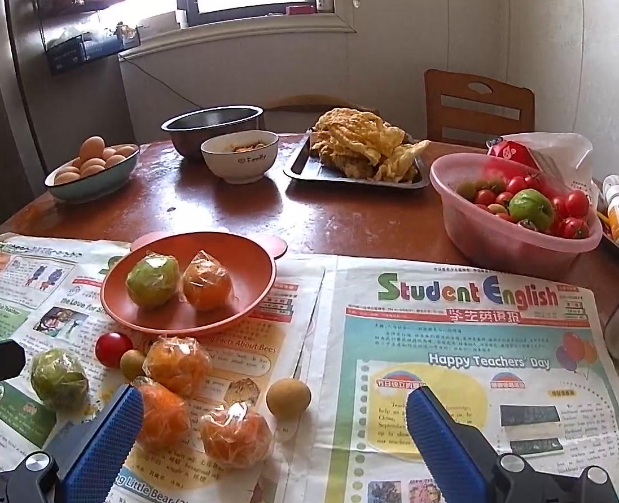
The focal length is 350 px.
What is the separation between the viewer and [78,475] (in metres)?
0.056

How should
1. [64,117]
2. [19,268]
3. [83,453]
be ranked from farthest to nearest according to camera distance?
[64,117]
[19,268]
[83,453]

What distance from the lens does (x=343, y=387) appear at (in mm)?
214

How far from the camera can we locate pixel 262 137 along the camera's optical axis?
0.520 m

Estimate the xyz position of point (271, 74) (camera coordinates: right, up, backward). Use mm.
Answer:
(-123, 660, -1163)

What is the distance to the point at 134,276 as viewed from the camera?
25.2 centimetres

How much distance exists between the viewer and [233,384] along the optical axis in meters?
0.216

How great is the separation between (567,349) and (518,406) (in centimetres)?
8.7

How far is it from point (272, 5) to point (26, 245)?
1.195 m

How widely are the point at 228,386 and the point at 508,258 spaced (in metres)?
0.263

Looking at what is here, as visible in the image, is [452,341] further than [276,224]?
No

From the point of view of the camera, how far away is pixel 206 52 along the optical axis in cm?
110.3

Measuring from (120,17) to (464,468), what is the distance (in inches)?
60.83

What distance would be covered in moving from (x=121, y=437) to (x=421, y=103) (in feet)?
4.472

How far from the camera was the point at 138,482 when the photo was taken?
15.1 cm

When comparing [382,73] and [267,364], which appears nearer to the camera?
[267,364]

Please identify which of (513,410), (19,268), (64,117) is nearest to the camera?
(513,410)

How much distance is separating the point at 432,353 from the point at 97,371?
0.835 ft

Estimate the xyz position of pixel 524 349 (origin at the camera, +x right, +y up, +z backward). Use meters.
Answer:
(0.176, -0.071, -0.233)

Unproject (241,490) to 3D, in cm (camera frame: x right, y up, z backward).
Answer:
(-3.5, -13.0, -15.4)

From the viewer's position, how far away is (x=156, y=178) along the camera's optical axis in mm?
535

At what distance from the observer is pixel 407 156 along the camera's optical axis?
453 mm
